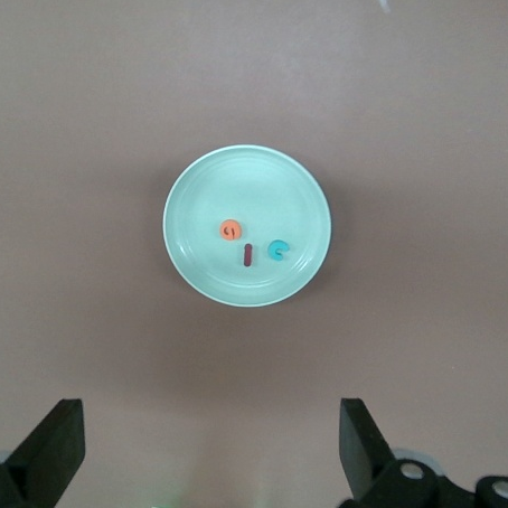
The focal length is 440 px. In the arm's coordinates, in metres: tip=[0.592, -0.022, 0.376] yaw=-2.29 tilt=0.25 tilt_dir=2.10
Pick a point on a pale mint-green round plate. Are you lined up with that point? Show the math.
Pale mint-green round plate: at (253, 186)
Spot straight below the gripper: (257, 194)
Gap right in the picture ≈ -0.005 m
Gap up in the picture ≈ 0.010 m
Picture right, in the arm's axes = (cos(yaw), sin(yaw)) = (cos(-2.29), sin(-2.29)) = (-0.659, -0.752)
Picture up, in the arm's axes = (-sin(yaw), cos(yaw)) = (0.752, -0.659)
Move = gap right · picture right + gap up · picture up = -0.005 · (-0.659, -0.752) + 0.010 · (0.752, -0.659) = (0.011, -0.003) m
Goal = tip + move = (0.592, -0.022) + (0.011, -0.003) = (0.603, -0.025) m
Distance to move = √(0.011² + (-0.003)²) = 0.011 m
Lined up (within 0.02 m)? 0.011 < 0.02, so yes
